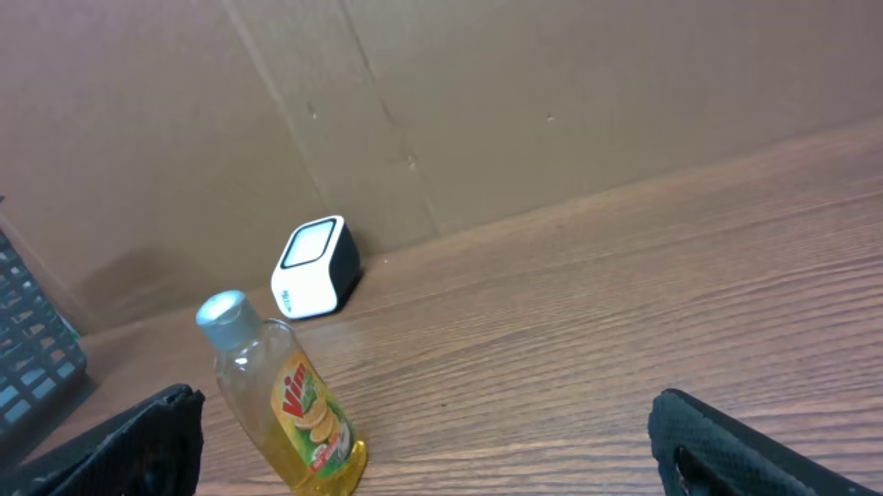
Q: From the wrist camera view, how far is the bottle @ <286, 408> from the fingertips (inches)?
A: Around 8.7 in to the bottle @ <286, 408>.
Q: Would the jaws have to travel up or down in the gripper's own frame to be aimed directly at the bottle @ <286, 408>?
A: It's down.
